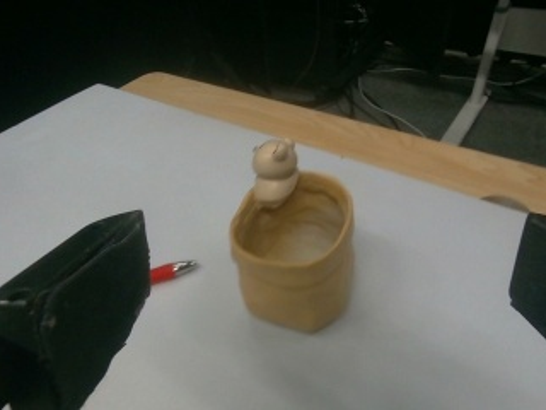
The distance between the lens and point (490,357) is 21.3 cm.
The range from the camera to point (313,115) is 46.8 cm.
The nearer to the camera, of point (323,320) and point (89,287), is point (89,287).
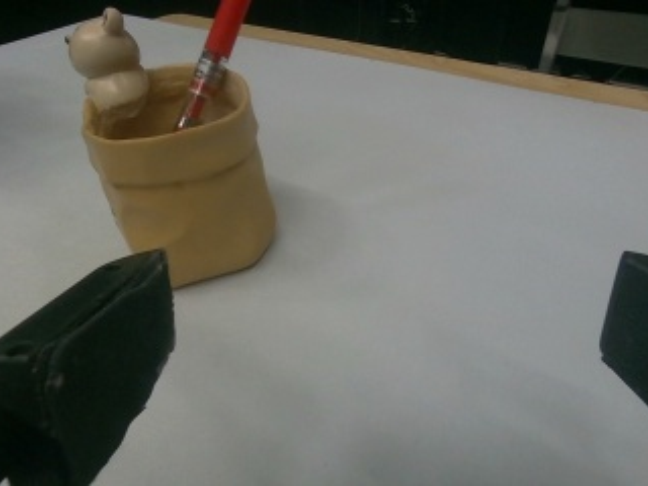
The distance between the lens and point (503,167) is 27.2 cm.
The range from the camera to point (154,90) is 20.6 cm.
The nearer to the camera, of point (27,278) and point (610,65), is point (27,278).
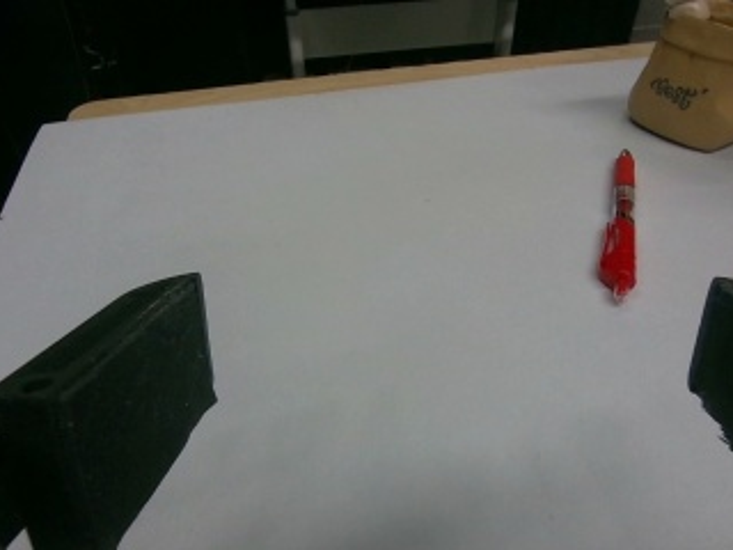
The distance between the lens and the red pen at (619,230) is 23.8 cm.
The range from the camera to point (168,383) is 7.8 cm.
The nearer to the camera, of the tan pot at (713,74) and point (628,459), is point (628,459).
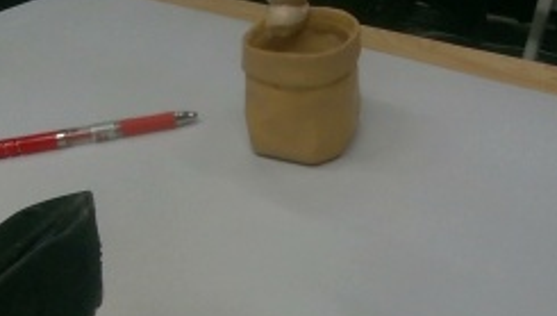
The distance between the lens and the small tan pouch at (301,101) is 28.6 cm.
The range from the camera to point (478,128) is 34.5 cm.
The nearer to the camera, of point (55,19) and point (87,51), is point (87,51).
